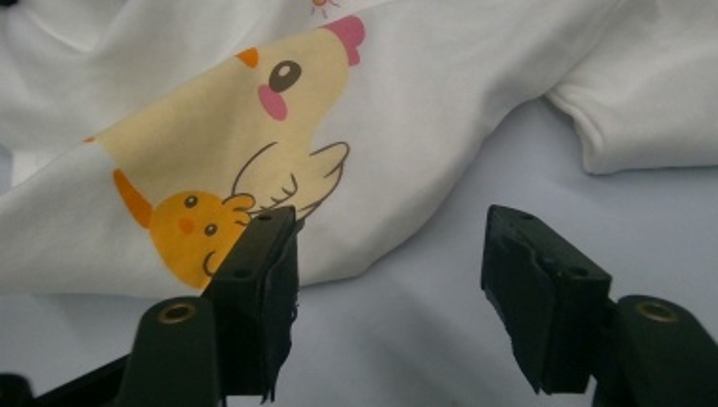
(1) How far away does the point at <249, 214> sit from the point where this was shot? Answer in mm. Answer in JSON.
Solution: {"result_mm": 142}
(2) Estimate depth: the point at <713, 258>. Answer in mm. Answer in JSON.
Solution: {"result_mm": 127}
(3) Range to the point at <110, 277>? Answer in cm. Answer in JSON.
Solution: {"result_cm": 13.3}
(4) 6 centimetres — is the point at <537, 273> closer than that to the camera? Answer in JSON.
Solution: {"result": false}
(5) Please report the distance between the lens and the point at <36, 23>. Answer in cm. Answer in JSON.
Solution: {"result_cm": 17.4}
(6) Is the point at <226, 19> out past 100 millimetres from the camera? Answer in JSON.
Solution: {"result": true}
